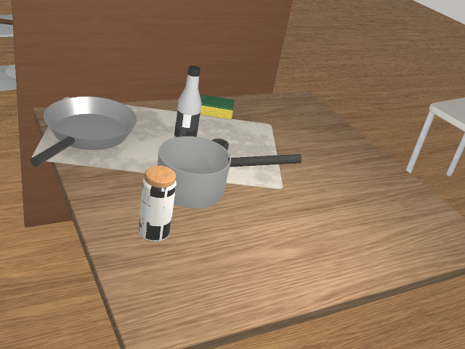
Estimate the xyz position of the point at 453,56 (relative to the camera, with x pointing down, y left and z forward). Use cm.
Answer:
(-102.8, -192.0, 472.1)

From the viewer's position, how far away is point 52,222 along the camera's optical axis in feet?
6.746

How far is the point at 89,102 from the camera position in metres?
1.529

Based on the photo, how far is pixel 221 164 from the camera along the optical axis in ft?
4.355

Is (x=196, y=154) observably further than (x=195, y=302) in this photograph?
Yes

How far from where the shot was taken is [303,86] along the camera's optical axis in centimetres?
359.0

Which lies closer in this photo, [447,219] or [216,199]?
[216,199]

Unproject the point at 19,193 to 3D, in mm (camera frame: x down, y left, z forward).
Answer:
(74, 857, 2179)

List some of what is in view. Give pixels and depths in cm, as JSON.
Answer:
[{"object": "bottle", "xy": [189, 105], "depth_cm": 136.9}, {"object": "pan", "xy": [86, 124], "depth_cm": 147.8}]

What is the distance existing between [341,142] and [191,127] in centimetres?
50.4

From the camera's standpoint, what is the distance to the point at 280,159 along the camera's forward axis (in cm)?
127.6

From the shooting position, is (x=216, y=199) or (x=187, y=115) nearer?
(x=216, y=199)

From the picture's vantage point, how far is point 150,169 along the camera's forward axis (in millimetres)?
1080

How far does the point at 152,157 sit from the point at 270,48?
860 millimetres

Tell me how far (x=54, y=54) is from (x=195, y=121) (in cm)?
60.3

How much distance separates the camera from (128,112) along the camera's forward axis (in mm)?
1506

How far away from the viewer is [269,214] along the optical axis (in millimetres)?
1280

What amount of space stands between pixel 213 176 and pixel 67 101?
54.3 cm
